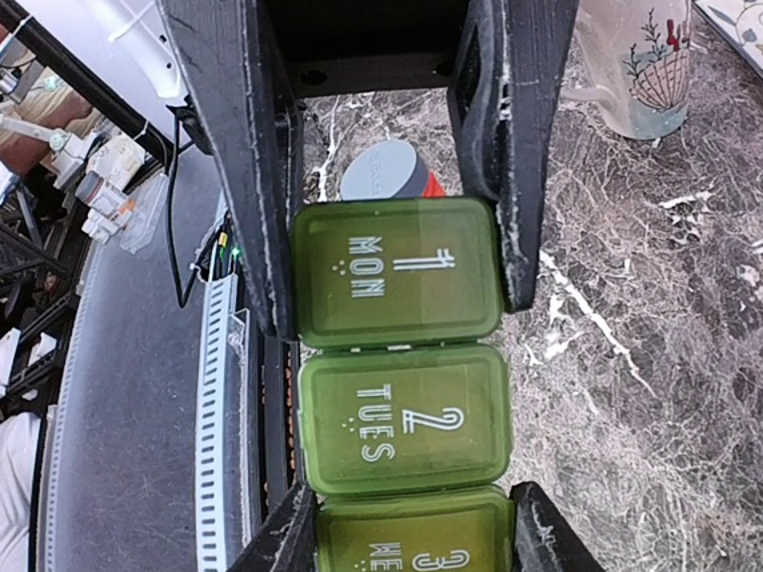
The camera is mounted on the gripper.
Identify which of the green pill organizer @ x=424, y=542 and the cup is closer to the gripper's fingertips.
a: the cup
b: the green pill organizer
b

Is the grey cap @ x=390, y=171 within a 9 centimetres straight-line reach from the fingertips of the gripper?
a: Yes
b: No
b

